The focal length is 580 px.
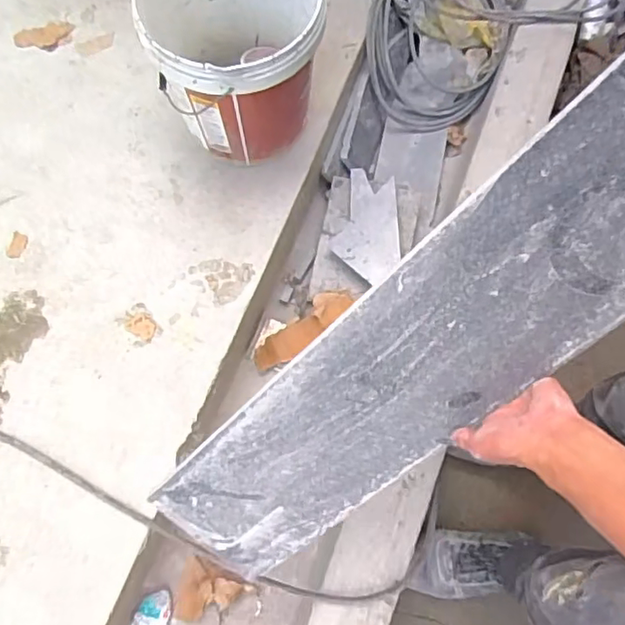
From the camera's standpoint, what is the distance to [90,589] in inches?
38.42

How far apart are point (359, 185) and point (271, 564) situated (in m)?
0.809

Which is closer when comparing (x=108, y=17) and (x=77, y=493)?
(x=77, y=493)

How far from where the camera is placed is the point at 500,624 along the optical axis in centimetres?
112.9

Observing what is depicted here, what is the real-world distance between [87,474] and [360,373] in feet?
2.112

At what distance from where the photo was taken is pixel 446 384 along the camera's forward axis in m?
0.623

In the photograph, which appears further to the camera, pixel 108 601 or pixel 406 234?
pixel 406 234

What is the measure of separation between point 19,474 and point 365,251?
796 millimetres

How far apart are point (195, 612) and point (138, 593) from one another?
0.405 feet

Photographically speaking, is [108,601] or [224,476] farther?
[108,601]

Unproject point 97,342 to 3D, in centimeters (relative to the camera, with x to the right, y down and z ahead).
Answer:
(-41.5, 5.8, 110.1)

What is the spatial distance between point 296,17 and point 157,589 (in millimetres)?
1133

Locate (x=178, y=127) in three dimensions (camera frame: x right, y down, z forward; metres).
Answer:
(-0.287, -0.397, 1.224)

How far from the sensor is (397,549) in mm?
975

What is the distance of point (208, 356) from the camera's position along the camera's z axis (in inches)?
42.83

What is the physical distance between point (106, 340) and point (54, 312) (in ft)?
0.417

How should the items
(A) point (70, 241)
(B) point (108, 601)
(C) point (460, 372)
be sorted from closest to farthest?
(C) point (460, 372), (B) point (108, 601), (A) point (70, 241)

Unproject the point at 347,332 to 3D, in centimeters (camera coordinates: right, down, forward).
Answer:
(3.7, 2.2, 62.0)

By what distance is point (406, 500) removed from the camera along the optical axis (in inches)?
39.45

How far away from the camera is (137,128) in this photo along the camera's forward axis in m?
1.237

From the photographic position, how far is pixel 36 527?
100.9cm

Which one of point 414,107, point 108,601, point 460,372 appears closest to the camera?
point 460,372

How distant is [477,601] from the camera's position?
113.2 cm
